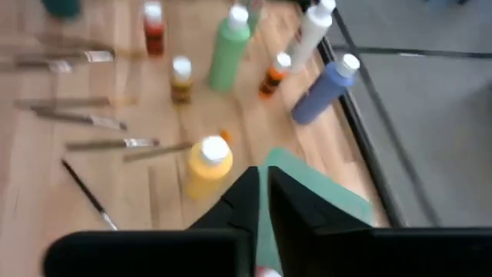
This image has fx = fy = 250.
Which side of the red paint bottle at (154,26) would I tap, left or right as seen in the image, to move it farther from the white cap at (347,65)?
right
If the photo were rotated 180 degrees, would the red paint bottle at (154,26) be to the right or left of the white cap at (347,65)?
right
